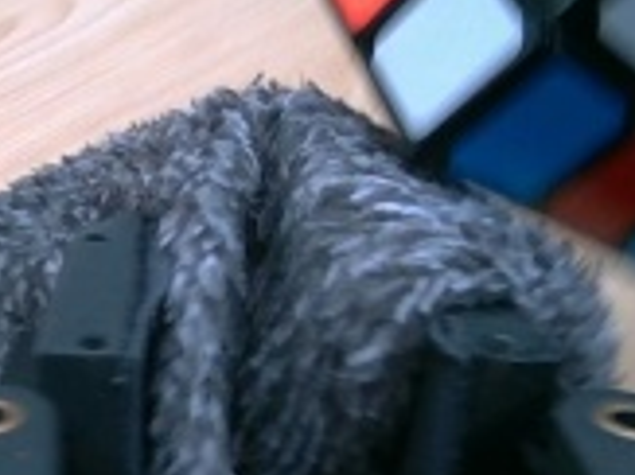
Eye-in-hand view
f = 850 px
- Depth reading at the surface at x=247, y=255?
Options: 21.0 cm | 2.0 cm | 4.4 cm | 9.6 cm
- 9.6 cm
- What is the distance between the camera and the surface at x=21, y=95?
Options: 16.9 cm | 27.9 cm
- 27.9 cm
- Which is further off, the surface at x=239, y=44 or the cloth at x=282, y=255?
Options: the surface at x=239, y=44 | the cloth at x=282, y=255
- the surface at x=239, y=44
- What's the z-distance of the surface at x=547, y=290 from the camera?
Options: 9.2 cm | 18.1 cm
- 9.2 cm
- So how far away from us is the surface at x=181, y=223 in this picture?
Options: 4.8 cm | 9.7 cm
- 9.7 cm
